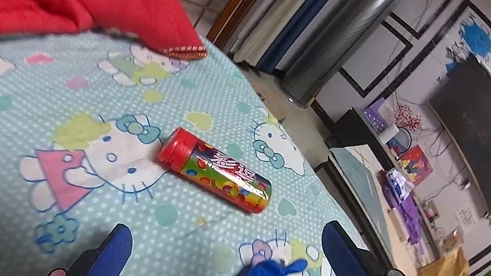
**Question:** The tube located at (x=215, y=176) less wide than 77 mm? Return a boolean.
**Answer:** true

